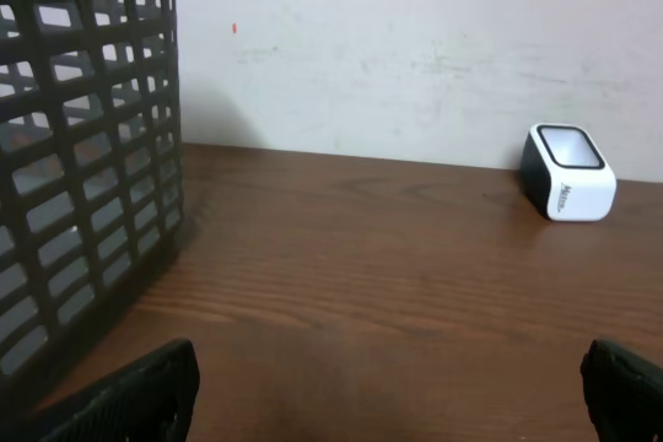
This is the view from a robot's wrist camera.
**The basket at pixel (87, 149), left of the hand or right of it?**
left

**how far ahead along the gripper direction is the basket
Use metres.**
0.161

